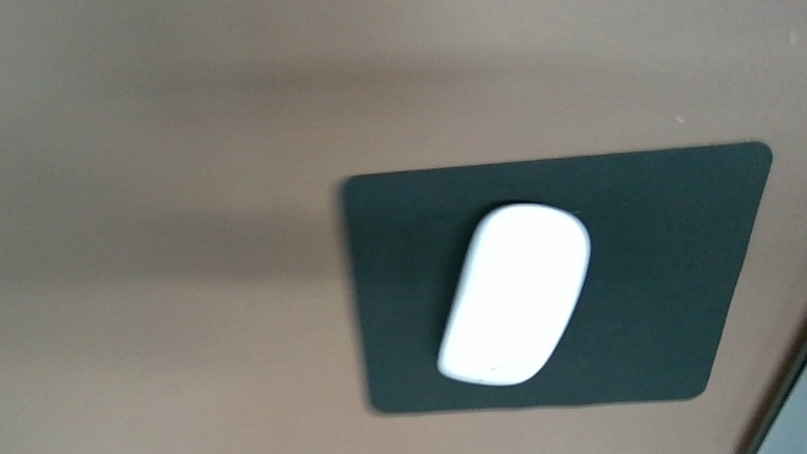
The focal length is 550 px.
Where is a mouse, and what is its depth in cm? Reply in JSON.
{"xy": [529, 249], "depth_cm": 27.4}
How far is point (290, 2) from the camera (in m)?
0.238
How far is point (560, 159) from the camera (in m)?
0.269
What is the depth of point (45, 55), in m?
0.254
